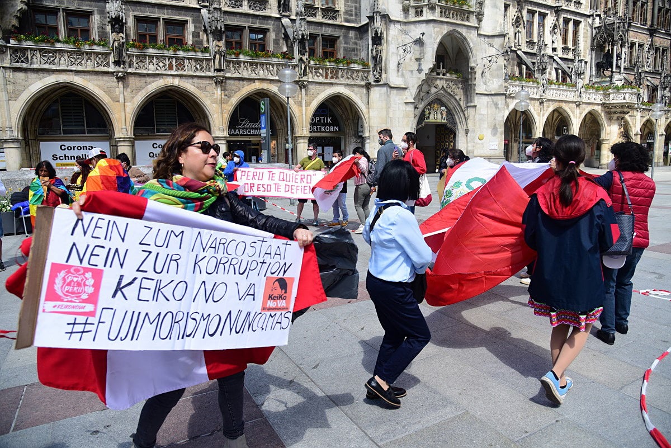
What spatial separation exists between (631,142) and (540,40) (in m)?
37.2

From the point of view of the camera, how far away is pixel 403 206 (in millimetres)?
3359

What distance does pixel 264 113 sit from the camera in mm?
18766

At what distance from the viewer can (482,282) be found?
13.7 feet

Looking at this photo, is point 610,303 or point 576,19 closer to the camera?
point 610,303

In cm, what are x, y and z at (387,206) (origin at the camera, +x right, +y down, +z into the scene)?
(38, -13, 340)

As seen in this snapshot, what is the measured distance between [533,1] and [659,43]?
20.1 metres

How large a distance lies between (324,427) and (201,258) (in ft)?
5.08

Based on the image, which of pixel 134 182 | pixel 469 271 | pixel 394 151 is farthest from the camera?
pixel 134 182

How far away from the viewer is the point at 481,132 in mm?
32438

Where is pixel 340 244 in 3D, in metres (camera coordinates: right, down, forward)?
(0.03, 0.13, 3.06)

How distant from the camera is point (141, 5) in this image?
2434 cm

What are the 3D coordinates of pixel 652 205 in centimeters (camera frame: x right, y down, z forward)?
(1014, -59, 1502)

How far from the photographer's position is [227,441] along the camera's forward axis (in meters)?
2.85

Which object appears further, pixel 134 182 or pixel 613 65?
pixel 613 65

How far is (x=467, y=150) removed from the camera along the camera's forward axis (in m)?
32.8

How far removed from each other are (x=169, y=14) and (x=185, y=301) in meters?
26.5

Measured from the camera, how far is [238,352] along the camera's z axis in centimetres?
275

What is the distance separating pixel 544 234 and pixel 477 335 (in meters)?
1.78

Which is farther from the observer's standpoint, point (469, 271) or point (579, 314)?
point (469, 271)

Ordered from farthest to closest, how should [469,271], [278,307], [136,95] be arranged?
[136,95] > [469,271] > [278,307]

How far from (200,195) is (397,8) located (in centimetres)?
2908

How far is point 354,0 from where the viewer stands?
97.6 ft
